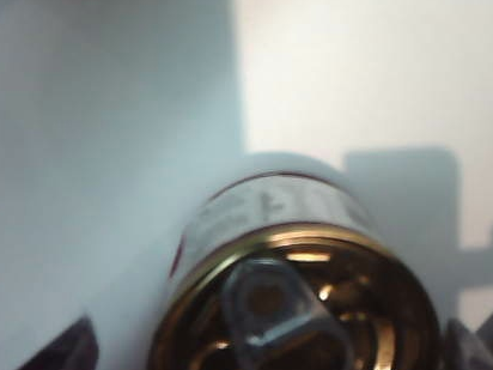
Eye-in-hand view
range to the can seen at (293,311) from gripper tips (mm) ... 7
